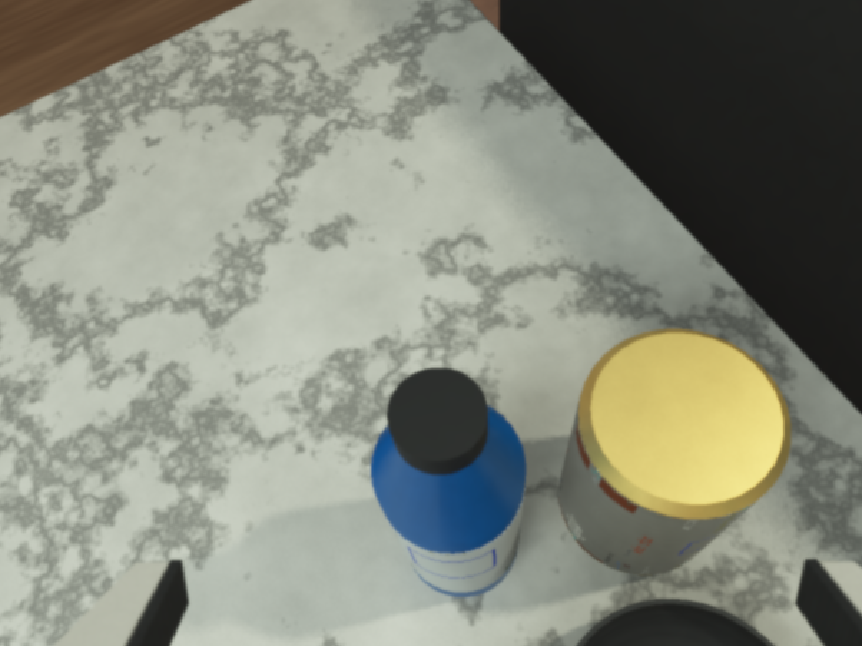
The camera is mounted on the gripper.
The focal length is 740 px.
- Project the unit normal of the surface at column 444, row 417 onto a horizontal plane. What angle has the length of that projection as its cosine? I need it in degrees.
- 90 deg.
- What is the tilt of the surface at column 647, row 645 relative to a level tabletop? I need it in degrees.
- 32 deg.
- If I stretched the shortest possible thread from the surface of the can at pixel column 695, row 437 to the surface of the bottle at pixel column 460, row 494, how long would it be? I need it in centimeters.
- 2.2 cm.
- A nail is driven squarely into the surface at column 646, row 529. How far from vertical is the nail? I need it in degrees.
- 90 deg.
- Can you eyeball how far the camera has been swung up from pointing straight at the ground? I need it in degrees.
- 30 deg.
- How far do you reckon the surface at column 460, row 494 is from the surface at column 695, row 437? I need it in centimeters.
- 8.9 cm.
